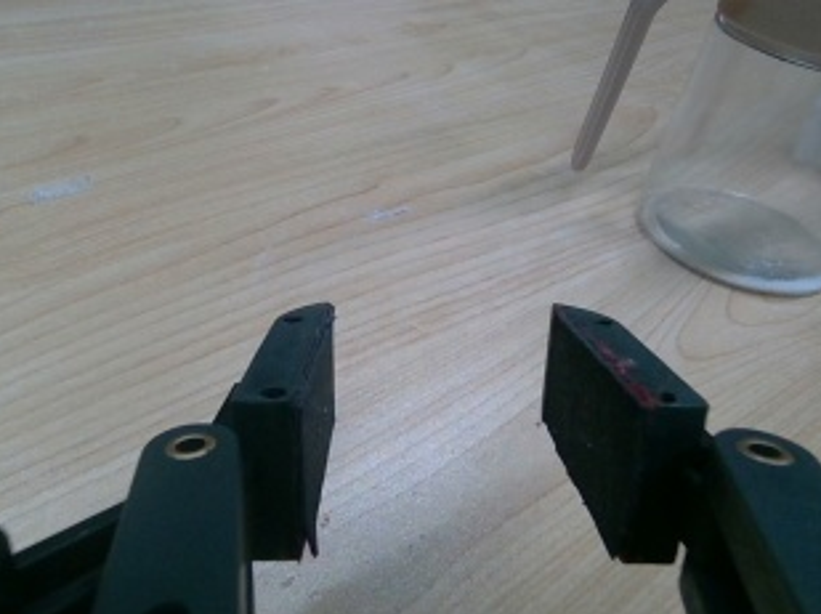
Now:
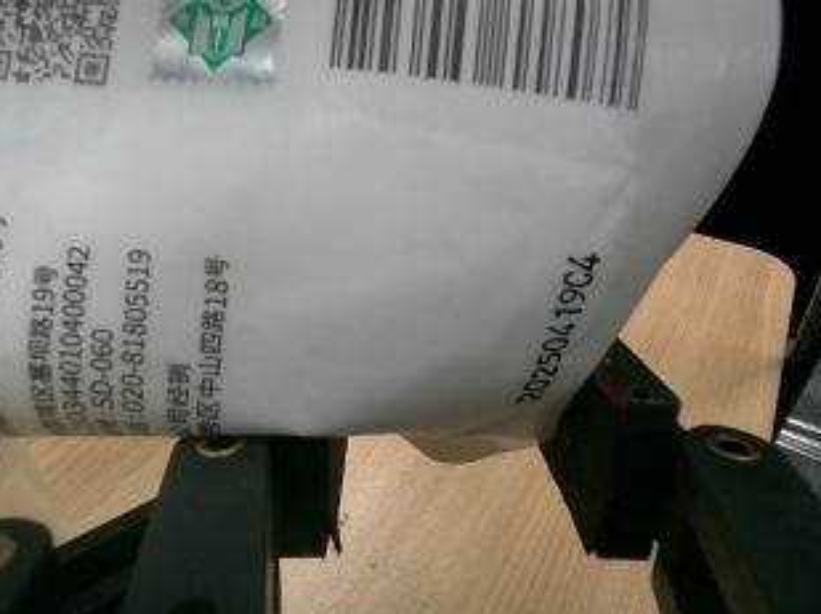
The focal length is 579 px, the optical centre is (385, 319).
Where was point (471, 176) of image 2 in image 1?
out of view
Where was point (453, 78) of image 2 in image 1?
out of view
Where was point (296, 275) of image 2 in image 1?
out of view
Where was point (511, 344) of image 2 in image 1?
out of view
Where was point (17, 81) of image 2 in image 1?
out of view
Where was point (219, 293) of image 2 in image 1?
out of view
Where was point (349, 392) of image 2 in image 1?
out of view
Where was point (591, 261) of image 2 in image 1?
out of view
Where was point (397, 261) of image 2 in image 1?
out of view
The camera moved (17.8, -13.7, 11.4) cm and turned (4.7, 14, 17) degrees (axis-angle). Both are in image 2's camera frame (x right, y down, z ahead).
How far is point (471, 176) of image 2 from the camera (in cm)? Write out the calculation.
In image 1: out of view, so can't triangulate
Depth: about 6.0 cm
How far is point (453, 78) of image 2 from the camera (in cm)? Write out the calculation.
In image 1: out of view, so can't triangulate
Depth: about 5.9 cm
